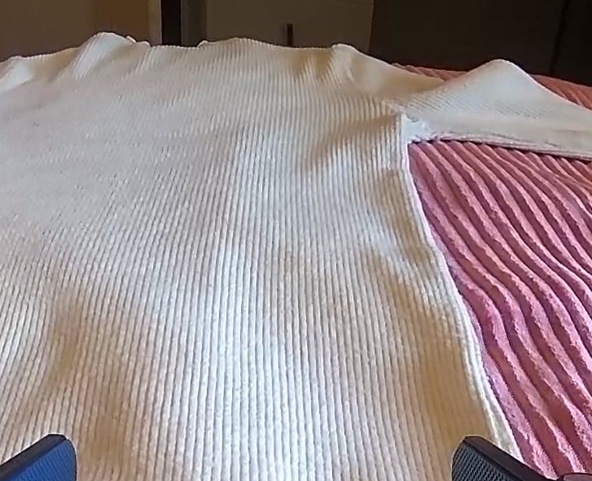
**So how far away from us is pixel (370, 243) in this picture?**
34.2 centimeters

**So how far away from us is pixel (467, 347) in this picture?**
27.3 centimeters

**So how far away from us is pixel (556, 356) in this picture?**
28.2 centimeters

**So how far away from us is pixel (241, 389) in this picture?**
25.2 centimeters

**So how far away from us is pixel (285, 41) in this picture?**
142.0 centimeters

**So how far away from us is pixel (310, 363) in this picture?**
27.2 centimeters

